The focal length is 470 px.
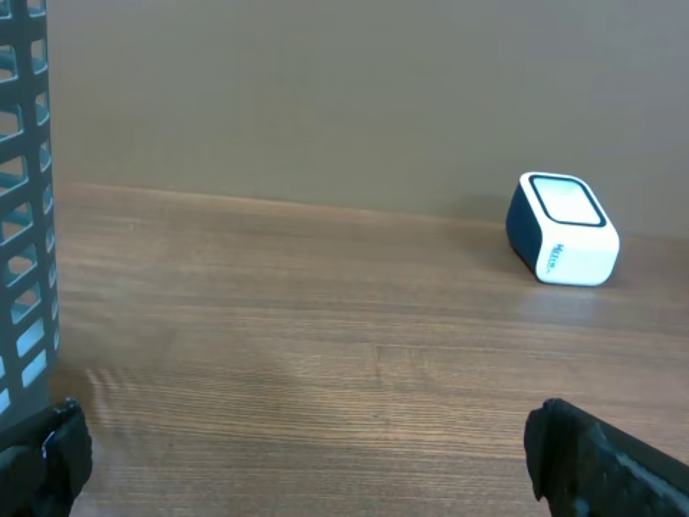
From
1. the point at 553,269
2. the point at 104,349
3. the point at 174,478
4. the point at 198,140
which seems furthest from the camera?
the point at 198,140

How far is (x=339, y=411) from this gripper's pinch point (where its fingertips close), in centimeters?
24.0

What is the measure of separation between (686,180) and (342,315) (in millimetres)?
533

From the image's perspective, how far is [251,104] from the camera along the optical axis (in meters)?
0.56

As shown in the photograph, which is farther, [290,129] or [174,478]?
[290,129]

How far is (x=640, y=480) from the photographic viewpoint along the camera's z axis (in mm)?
69

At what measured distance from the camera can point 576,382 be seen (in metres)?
0.39

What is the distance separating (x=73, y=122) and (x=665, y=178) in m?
0.77

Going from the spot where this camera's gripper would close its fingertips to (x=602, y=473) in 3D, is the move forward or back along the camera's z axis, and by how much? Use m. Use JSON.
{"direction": "back", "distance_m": 0.017}

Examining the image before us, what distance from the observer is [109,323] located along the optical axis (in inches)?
14.31

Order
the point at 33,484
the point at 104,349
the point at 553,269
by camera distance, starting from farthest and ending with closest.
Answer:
the point at 553,269 → the point at 104,349 → the point at 33,484

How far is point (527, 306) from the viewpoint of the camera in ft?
1.56

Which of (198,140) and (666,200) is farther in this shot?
(666,200)

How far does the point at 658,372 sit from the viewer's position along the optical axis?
41.6 centimetres

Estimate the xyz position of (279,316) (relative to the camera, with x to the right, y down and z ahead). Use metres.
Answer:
(-0.058, 0.051, 0.404)

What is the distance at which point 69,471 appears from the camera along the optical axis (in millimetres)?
85

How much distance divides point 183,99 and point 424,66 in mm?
289

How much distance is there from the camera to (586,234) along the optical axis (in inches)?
19.96

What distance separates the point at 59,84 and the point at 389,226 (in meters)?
0.43

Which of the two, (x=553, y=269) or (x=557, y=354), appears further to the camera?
(x=553, y=269)

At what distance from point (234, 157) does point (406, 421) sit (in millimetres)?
403

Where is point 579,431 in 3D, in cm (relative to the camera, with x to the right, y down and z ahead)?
(4.1, 3.1, 8.4)

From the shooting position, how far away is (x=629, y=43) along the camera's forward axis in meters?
0.55

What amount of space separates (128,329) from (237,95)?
318 mm

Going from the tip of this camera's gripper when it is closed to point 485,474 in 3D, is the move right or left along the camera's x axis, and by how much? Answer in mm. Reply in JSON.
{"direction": "right", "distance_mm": 96}

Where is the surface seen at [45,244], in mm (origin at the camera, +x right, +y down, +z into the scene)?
(-152, -7, 226)

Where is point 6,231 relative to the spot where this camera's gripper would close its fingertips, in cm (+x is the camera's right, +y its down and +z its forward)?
(-15.2, -4.7, 11.3)
